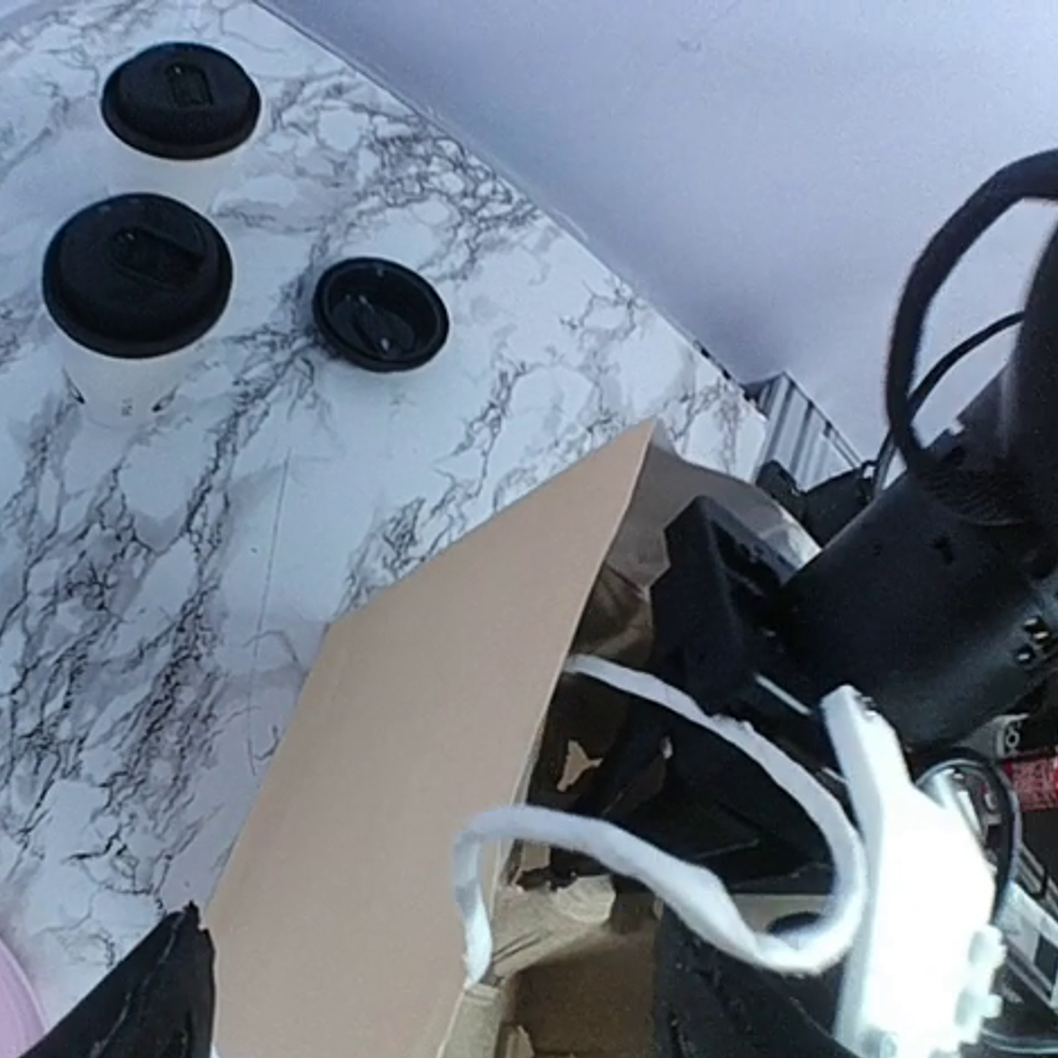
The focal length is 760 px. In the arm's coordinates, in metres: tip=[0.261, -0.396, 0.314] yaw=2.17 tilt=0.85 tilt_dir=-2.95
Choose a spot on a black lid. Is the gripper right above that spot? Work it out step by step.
Black lid: pixel (181, 102)
Spot straight below the gripper: (186, 842)
Gap right in the image: about -0.059 m
Gap up in the image: about 0.357 m
Image right, in the arm's axes = (cos(yaw), sin(yaw)) = (cos(2.17), sin(2.17)) = (-0.564, 0.826)
Image up, in the arm's axes = (-sin(yaw), cos(yaw)) = (-0.826, -0.564)
Move = gap right * image right + gap up * image up = -0.059 * (-0.564, 0.826) + 0.357 * (-0.826, -0.564) = (-0.262, -0.250) m
New position = tip + move = (0.261, -0.396) + (-0.262, -0.250) = (-0.001, -0.646) m
Distance to move = sqrt((-0.262)^2 + (-0.250)^2) = 0.362 m
Lined up (within 0.02 m)? 0.362 >= 0.02, so no
